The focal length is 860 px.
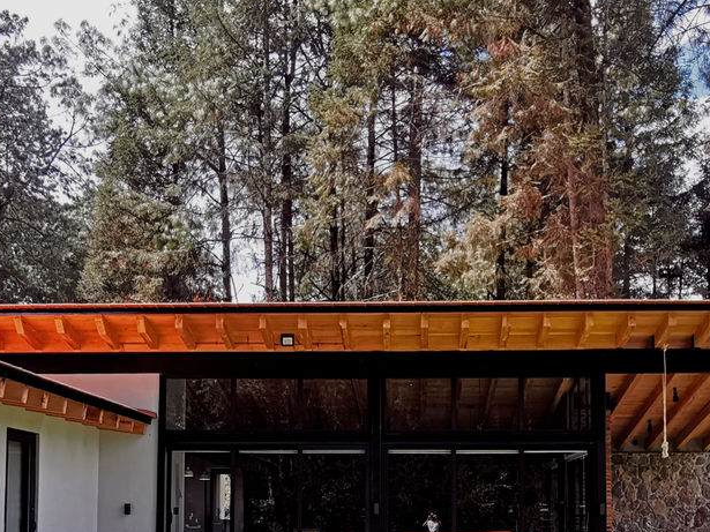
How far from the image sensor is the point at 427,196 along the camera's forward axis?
20.4 meters

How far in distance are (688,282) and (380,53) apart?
9.96m

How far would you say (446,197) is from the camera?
20.2 m

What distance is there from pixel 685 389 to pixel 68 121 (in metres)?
19.9

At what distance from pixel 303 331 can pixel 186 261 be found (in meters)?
11.1

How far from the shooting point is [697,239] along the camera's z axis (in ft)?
66.2

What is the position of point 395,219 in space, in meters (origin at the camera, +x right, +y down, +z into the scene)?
(0.89, -0.86, 18.15)

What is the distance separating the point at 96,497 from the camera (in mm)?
11953

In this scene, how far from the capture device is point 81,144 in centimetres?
2643

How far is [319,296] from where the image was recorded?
69.1 feet

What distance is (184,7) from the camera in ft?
77.9

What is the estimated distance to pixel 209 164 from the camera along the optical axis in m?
22.6

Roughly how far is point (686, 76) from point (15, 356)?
14.4 meters

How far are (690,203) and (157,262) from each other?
12892 millimetres

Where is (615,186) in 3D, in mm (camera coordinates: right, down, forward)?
(5174, -1488, 16985)

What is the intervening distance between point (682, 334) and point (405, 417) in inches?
153

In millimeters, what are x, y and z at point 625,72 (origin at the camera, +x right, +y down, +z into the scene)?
(5505, -3808, 17761)

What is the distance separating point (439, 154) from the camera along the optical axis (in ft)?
67.7
